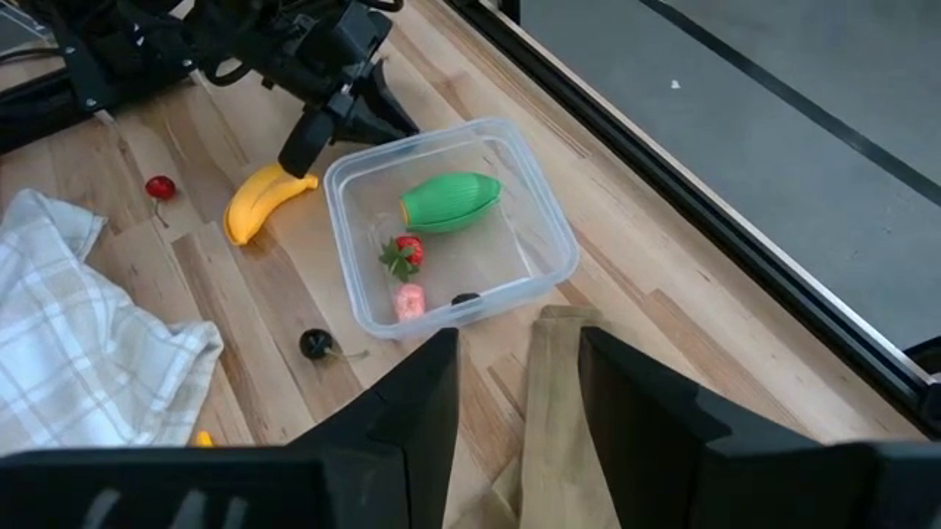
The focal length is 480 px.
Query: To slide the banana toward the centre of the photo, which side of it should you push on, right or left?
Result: left
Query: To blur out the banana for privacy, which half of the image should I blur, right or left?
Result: left
